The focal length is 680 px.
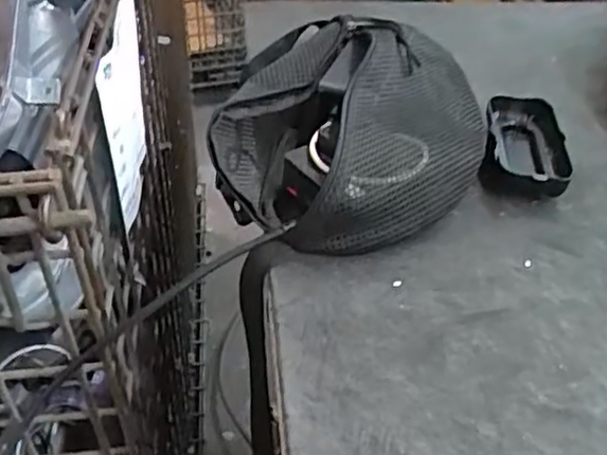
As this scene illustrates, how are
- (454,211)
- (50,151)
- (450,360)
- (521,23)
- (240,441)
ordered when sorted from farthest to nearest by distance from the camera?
(240,441) > (521,23) > (454,211) > (450,360) > (50,151)

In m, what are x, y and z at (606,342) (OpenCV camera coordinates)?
(0.172, 0.065, 0.387)

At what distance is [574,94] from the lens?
57.9 cm

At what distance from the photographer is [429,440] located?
1.102ft

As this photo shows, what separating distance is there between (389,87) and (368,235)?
0.125 m

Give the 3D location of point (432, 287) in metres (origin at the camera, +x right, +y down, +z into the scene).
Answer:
(0.078, 0.036, 0.411)

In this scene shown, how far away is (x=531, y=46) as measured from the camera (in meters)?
0.633

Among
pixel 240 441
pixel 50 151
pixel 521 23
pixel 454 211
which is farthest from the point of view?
pixel 240 441

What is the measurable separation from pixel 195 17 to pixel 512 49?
1870 millimetres

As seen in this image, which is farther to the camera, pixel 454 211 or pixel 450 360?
pixel 454 211

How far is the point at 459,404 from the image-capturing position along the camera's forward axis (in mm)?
351

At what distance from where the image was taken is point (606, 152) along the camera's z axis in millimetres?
526

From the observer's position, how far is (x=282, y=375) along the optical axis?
0.361 meters

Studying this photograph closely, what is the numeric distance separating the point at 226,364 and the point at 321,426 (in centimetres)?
102.4

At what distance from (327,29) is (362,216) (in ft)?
0.726

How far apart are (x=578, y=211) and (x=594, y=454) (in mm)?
192

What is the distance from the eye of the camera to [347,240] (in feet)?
1.366

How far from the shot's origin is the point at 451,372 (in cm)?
36.8

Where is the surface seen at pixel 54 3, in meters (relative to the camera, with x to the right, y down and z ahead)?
(-0.163, -0.147, 0.442)

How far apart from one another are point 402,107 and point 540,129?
4.63 inches

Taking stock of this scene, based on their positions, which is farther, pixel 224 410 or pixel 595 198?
pixel 224 410

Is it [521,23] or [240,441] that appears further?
[240,441]

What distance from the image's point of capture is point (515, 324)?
1.296 feet
